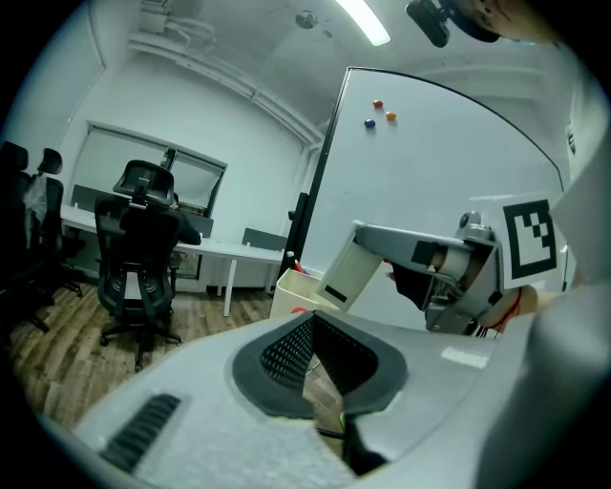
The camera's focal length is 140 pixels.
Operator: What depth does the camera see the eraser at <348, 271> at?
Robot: 0.6 feet
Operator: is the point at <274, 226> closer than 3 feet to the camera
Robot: no
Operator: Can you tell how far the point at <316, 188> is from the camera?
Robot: 1.1 feet
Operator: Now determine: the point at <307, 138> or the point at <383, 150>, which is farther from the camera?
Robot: the point at <307, 138>
